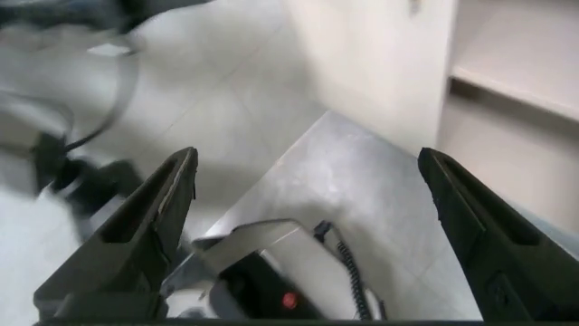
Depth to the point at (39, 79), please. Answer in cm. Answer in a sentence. It's about 49.6 centimeters away.
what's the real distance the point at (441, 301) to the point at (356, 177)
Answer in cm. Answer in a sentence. The distance is about 37.1 centimeters.
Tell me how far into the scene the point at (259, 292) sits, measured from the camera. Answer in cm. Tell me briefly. About 60.4 centimeters from the camera.
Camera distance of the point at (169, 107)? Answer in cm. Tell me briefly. 66.3 centimeters, roughly.
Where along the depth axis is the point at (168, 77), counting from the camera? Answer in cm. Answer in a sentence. It's 62.9 centimeters away.
